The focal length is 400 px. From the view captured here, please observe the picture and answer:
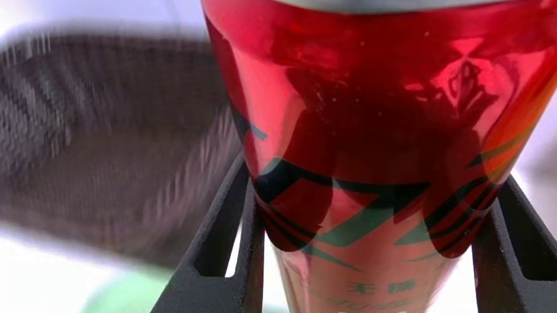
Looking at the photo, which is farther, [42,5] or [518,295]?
[42,5]

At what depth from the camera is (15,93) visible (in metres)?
0.421

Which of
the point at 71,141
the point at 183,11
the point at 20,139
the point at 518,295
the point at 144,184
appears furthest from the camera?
the point at 71,141

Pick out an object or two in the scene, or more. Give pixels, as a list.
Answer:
- red can (385, 132)

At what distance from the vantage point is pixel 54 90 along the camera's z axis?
0.445 m

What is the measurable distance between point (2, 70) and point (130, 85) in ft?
0.391

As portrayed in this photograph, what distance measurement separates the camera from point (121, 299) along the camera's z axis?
0.304 meters

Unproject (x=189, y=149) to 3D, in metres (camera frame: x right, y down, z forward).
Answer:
(-0.087, -0.007, 0.415)

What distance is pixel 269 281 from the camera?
29.0 cm

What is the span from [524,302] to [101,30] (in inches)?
16.98

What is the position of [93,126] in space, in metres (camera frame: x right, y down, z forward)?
(-0.198, -0.032, 0.463)

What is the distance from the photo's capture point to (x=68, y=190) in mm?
404

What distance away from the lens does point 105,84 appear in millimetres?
427

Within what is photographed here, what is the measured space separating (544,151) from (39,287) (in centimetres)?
40.5

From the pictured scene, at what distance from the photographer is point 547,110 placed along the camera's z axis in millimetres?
252

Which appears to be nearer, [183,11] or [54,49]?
[183,11]

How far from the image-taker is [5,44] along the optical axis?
0.433 meters
